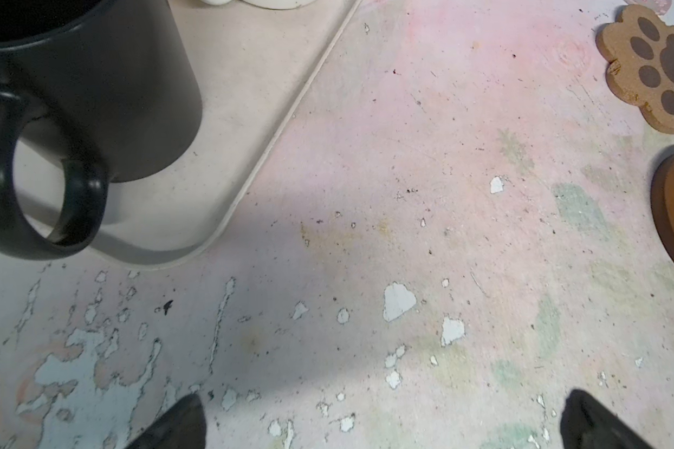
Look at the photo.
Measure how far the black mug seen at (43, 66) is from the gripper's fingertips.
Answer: 13.1 centimeters
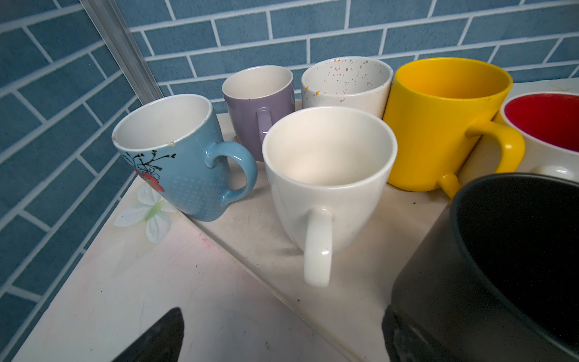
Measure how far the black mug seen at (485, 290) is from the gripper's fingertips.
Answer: 7.8 centimeters
